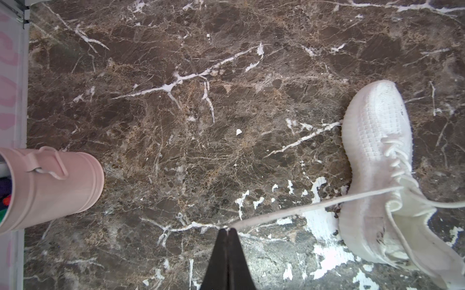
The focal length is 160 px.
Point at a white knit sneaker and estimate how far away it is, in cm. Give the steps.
Pixel: (386, 234)
Opposite edges: (402, 98), (402, 266)
Size in the image = 266 - 98 = 168 px
Physical size ≈ 21.0 cm
Distance = focal length · physical size / size in the image = 160 · 21.0 / 168 = 20.0 cm
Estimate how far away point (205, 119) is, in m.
0.277
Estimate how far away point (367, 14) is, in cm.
28.8
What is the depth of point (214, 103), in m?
0.280
